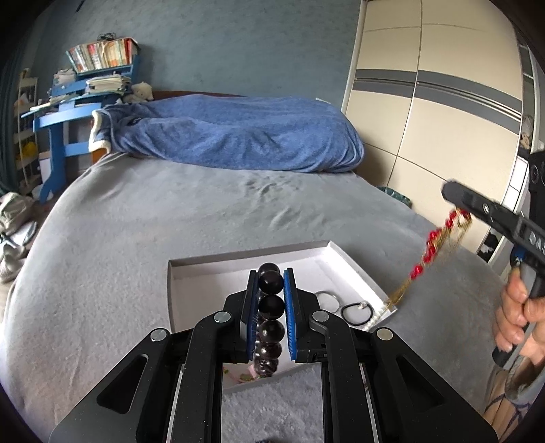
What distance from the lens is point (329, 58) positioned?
4.878 feet

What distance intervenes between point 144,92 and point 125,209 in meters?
1.243

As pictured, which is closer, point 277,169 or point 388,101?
point 277,169

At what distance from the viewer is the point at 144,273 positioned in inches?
11.00

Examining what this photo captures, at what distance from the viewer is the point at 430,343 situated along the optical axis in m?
0.230

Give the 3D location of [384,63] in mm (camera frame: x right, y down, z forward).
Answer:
(998, -1436, 1248)

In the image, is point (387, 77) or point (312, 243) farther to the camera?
point (387, 77)

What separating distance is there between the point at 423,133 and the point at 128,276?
5.589 feet

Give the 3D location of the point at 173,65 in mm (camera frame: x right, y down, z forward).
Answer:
(-758, -1223, 1121)

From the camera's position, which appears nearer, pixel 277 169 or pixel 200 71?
pixel 277 169

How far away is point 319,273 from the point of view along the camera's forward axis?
1.173 feet

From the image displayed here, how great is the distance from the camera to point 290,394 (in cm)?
17.2

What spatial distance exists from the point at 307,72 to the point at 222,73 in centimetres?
76.2

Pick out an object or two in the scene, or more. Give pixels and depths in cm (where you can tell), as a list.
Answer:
- thin silver ring (327, 298)
- blue wooden desk (58, 115)
- grey bedspread (118, 222): 36.7 cm
- rumpled blue fleece blanket (232, 136): 86.9 cm
- shallow white cardboard tray (191, 265): 28.9 cm

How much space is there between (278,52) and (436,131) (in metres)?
1.390

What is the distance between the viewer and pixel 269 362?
10.2cm

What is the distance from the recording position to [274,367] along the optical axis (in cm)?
10.2

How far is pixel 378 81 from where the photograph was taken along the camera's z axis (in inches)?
54.21
